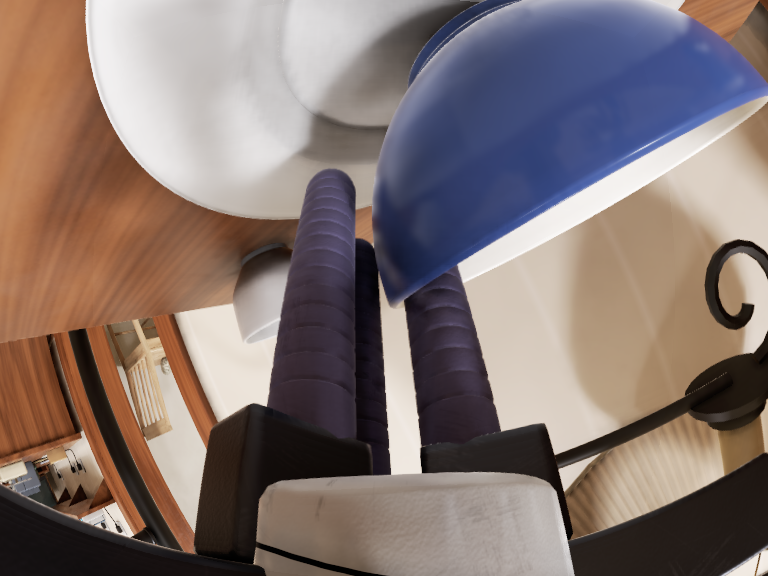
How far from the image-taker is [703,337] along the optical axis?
14.66 inches

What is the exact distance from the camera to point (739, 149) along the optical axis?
0.32 meters

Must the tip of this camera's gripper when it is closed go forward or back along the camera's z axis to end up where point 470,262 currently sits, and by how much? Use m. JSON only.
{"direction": "forward", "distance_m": 0.037}

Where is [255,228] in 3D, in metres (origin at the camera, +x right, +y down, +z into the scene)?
(-0.089, -0.041, 0.245)

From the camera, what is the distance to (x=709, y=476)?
1.092 feet

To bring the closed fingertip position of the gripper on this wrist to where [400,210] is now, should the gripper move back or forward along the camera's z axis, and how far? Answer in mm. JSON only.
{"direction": "back", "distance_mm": 59}

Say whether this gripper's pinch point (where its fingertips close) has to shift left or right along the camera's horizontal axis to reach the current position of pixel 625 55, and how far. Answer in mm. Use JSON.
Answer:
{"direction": "right", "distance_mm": 47}

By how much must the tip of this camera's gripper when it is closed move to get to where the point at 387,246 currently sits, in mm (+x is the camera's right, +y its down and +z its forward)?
(7, 19, -49)

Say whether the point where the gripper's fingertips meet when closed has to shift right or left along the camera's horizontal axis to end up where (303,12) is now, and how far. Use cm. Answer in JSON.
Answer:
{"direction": "left", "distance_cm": 1.9}

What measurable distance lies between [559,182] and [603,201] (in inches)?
5.74

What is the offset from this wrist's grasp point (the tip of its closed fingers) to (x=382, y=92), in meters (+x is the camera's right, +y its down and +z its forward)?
(0.006, -0.061, 0.017)

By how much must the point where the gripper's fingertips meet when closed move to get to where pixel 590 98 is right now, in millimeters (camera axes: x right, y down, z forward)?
(39, -1, -91)

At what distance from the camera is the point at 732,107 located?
38 mm

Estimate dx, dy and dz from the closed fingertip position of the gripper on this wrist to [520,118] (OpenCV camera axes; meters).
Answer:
(0.029, 0.001, -0.084)

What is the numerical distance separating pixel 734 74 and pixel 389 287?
0.309ft

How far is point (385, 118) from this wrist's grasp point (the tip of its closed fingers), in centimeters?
7.2

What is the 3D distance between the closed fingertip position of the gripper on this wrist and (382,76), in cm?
6.3

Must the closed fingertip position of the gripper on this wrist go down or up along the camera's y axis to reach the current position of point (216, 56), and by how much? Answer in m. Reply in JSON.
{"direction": "up", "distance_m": 0.033}

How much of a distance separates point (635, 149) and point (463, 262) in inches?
5.11

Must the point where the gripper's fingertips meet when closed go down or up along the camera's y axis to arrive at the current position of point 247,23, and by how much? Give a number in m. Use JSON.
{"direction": "up", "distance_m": 0.040}
